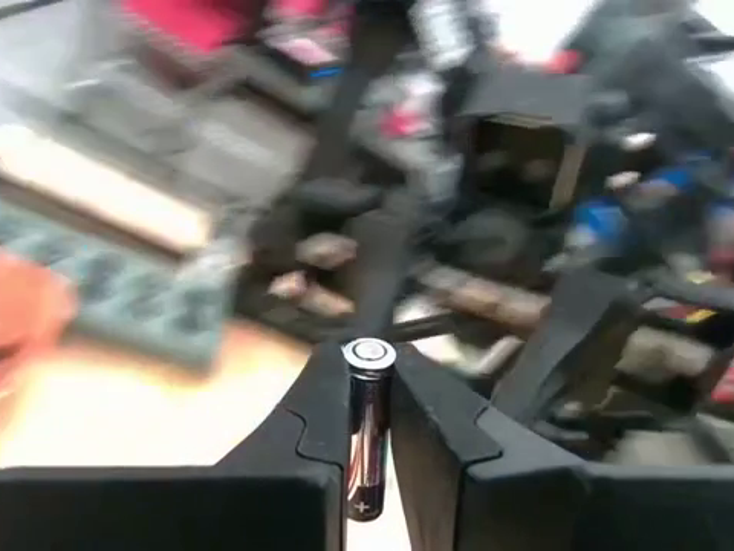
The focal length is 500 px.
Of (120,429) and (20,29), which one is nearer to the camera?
(120,429)

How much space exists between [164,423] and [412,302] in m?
0.36

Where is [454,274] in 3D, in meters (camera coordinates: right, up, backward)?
(0.037, 0.000, -0.218)

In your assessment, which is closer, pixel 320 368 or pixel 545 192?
pixel 320 368

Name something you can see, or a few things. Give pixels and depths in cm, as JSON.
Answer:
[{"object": "upright battery", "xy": [366, 429], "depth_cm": 9.5}]

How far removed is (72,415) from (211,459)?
133mm

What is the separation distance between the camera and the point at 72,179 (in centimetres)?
65.1

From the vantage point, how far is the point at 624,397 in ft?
0.66

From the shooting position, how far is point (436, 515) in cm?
7.0

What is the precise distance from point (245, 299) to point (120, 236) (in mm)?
181

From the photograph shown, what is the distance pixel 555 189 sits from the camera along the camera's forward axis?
0.20 metres

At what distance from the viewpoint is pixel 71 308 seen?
45.4 cm

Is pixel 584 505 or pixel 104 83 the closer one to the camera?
pixel 584 505

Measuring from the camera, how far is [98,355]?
478mm

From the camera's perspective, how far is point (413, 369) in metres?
0.09

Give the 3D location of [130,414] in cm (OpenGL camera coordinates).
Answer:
(-22.7, -13.3, -45.4)

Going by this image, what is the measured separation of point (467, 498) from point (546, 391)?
0.416 feet

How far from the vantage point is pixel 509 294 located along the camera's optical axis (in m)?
0.21
